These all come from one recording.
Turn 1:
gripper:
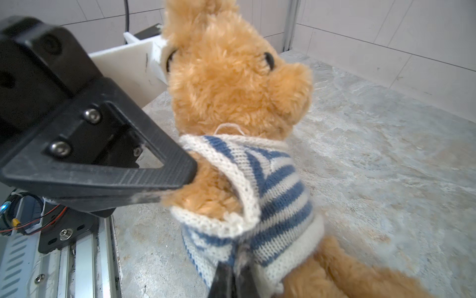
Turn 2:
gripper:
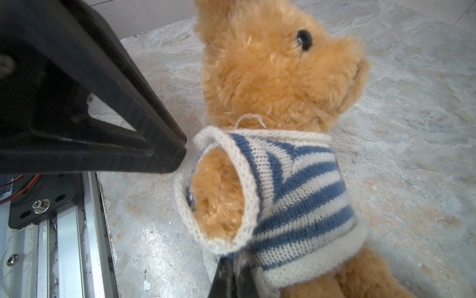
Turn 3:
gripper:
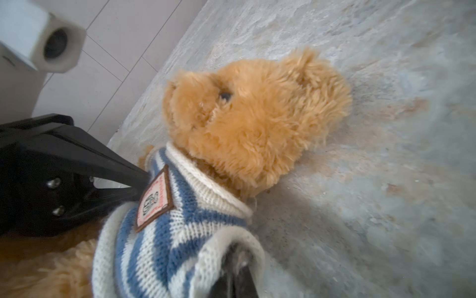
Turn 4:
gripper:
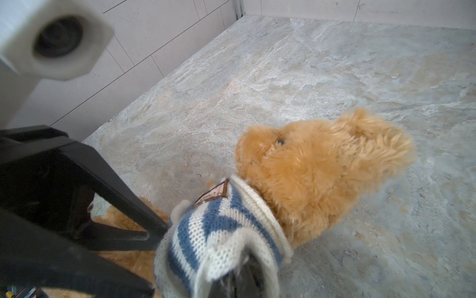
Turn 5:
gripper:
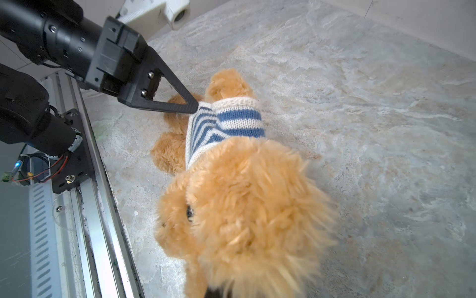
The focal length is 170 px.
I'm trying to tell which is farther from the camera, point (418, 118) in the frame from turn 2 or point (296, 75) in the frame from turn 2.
point (418, 118) in the frame from turn 2

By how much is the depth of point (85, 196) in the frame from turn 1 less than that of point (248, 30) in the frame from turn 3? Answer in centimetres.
22.0

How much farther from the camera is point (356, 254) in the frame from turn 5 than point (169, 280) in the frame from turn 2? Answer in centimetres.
5.4

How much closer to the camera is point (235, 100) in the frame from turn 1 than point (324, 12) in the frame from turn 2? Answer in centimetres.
29.4

